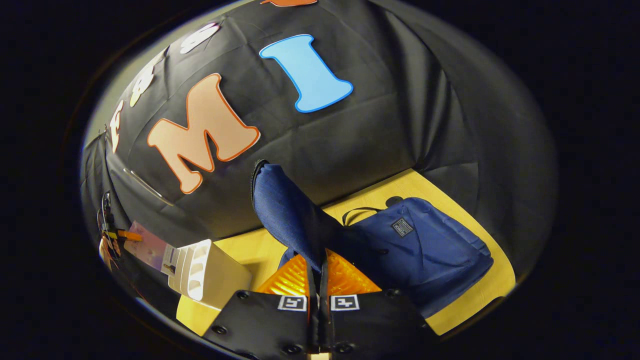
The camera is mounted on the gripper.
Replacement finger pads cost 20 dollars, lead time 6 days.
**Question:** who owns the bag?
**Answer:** can't tell from the photo

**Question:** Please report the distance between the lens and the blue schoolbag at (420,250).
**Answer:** 23.5 cm

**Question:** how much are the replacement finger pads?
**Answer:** 20 dollars

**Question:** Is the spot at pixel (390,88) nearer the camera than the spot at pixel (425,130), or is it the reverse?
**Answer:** the spot at pixel (390,88)

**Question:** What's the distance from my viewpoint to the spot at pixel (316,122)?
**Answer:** 42.0 cm

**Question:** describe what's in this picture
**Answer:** A gripper with orange inner pads is holding part of a blue bag on a yellow table, with a black cloth backdrop carrying big cut-out letters behind it.

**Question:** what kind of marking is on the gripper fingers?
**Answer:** black and white square tags

